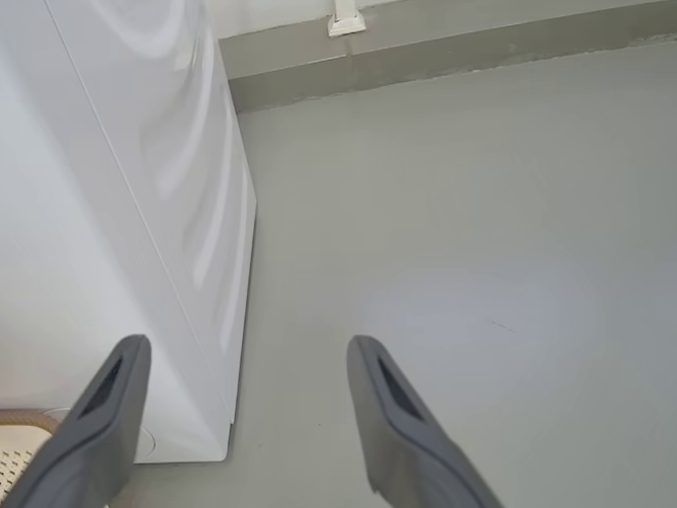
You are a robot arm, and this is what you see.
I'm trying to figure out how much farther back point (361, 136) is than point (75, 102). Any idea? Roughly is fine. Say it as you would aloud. sixty-one centimetres
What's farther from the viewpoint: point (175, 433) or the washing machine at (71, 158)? point (175, 433)
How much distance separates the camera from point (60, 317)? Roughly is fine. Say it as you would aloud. twenty-eight centimetres
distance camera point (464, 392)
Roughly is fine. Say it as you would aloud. forty-eight centimetres
